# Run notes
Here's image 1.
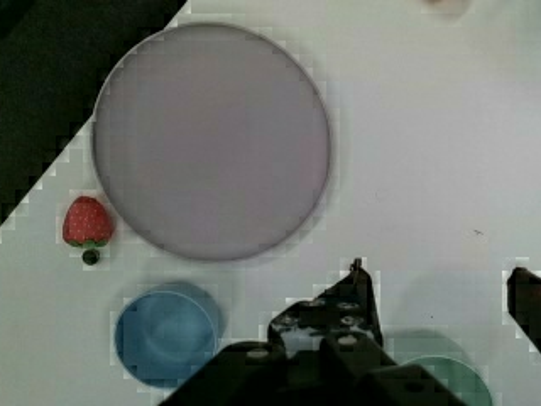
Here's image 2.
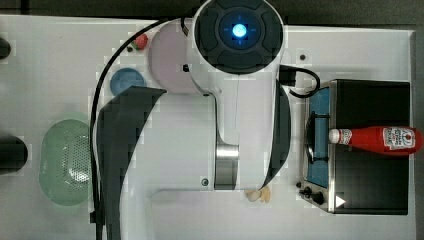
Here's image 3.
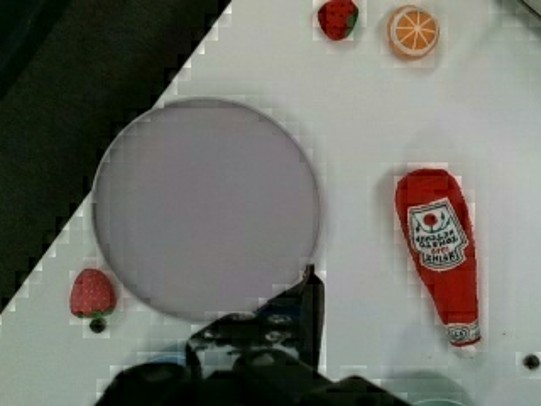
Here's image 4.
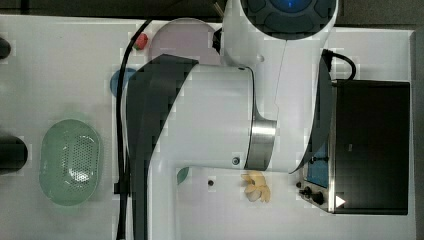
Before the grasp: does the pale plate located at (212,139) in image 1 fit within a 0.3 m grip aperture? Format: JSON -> {"value": true}
